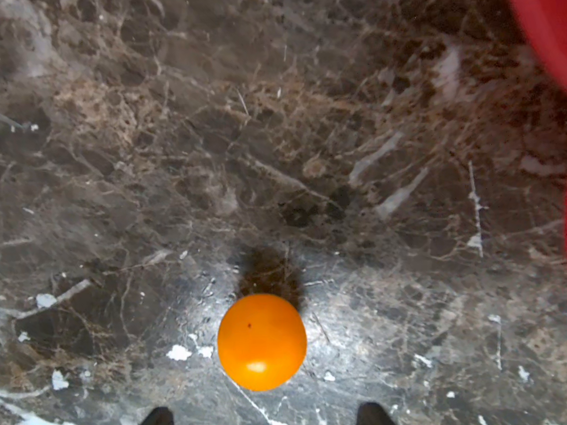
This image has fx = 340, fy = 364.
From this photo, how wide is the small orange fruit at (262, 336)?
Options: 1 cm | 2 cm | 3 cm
3 cm
